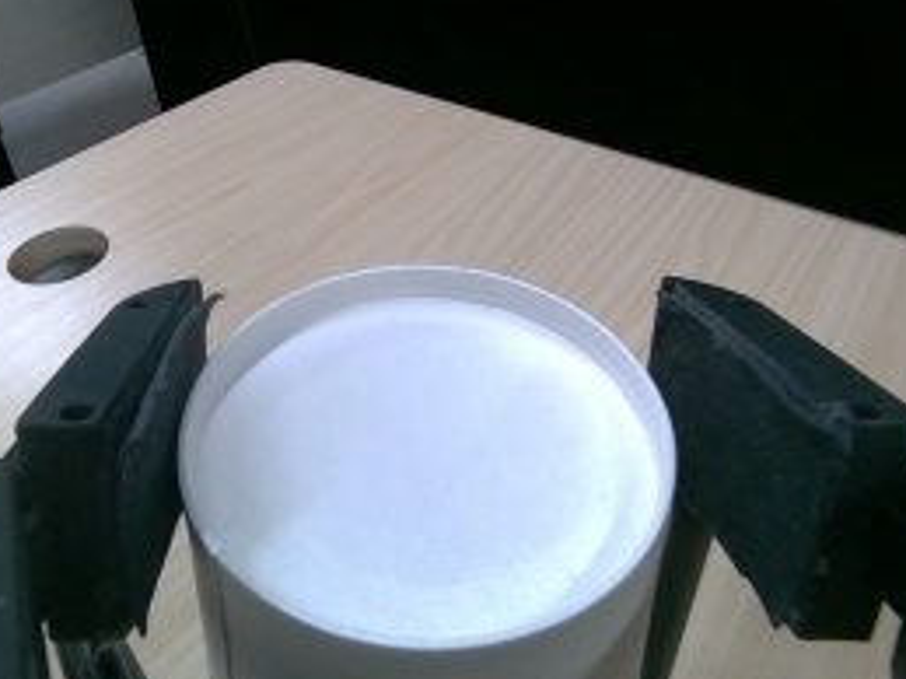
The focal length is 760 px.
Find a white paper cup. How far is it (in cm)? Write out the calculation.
Location: (428, 442)
Edge pixels: (183, 484), (669, 484)
Apparent span = 669 - 183 = 486 px
True span ≈ 5.0 cm
Distance from the camera = focal length · true span / apparent span = 760 · 5.0 / 486 = 7.8 cm
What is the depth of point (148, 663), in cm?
21.8
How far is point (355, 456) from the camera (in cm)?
8.3
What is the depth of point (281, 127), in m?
0.478
